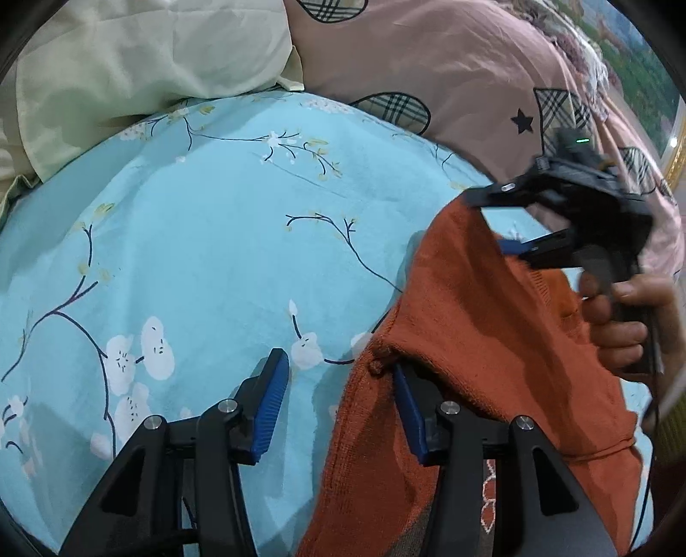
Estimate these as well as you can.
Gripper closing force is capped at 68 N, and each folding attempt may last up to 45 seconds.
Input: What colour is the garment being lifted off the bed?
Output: Rust orange
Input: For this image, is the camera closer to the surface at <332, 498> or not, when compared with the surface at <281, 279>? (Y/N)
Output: Y
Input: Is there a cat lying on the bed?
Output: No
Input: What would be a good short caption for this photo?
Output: Grippers handling a garment on a bed
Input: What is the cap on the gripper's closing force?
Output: 68 N
